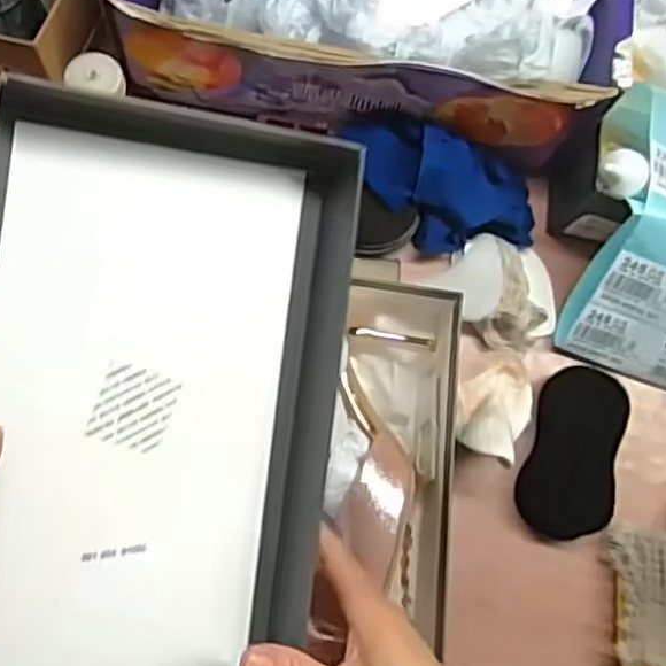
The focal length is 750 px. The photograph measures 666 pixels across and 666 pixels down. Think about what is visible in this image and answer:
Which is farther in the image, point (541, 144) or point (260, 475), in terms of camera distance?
point (541, 144)

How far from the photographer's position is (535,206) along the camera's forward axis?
2.299 feet

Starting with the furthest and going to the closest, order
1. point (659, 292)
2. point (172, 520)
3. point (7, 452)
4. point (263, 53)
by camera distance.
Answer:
1. point (659, 292)
2. point (263, 53)
3. point (172, 520)
4. point (7, 452)

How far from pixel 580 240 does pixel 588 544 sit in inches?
9.58

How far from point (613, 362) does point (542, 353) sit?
55 millimetres

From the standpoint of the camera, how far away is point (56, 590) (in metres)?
0.38

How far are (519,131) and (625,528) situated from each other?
0.32m

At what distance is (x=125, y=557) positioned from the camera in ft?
1.29

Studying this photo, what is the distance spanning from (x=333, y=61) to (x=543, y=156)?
0.21 m

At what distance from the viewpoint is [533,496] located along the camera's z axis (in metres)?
0.63

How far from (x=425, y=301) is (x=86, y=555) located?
35.1 centimetres

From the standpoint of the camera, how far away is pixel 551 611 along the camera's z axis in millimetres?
614

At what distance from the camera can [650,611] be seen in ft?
1.94

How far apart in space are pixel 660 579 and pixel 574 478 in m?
0.09

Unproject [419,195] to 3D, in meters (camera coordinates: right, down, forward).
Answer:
(0.071, -0.115, 0.627)

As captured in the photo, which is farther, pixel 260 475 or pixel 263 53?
pixel 263 53

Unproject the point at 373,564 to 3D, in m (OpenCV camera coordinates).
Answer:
(0.025, 0.153, 0.535)

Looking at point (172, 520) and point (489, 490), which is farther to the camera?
point (489, 490)

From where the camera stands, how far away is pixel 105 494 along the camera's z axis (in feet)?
1.26

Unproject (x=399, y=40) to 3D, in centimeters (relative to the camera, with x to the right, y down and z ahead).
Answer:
(5.1, -22.7, 57.0)

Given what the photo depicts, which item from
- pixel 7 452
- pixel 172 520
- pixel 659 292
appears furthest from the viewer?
pixel 659 292

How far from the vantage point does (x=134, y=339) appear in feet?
1.27

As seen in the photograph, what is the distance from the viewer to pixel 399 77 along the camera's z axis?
1.862 feet
